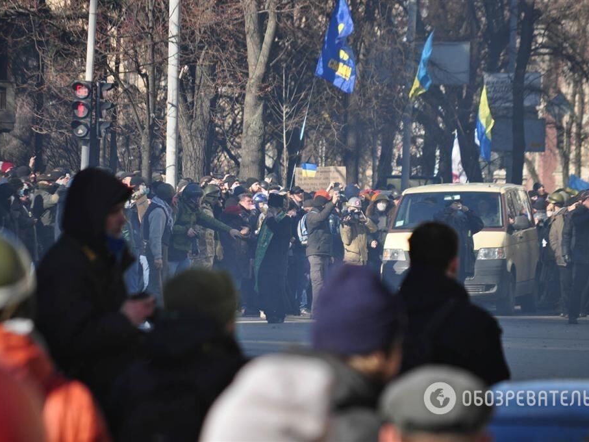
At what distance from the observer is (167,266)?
1601cm

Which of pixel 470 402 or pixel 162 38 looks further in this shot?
pixel 162 38

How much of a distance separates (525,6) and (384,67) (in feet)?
15.2

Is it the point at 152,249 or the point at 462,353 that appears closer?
the point at 462,353

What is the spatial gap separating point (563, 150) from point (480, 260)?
28693 millimetres

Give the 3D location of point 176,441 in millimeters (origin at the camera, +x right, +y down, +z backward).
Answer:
(-314, 588, -3276)

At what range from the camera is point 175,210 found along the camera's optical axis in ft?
57.5

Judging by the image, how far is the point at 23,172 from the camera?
734 inches

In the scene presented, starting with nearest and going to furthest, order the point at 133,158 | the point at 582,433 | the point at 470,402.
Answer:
1. the point at 470,402
2. the point at 582,433
3. the point at 133,158

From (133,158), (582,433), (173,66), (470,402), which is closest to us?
(470,402)

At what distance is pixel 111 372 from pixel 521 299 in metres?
15.5

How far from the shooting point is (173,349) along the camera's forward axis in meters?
3.40

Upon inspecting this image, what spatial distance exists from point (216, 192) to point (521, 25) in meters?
18.9

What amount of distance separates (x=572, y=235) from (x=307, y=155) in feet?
78.1

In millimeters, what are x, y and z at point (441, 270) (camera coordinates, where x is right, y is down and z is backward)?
(548, 182, -4569)

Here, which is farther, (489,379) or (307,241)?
(307,241)

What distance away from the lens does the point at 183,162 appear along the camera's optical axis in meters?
27.3

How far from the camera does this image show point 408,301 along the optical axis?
4.51 metres

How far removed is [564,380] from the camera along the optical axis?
4744mm

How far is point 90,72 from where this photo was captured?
22.5m

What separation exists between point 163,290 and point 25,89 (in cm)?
2940

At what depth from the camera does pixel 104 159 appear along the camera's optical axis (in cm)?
3594

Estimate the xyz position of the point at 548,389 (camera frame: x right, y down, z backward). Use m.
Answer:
(0.92, 0.61, -4.44)
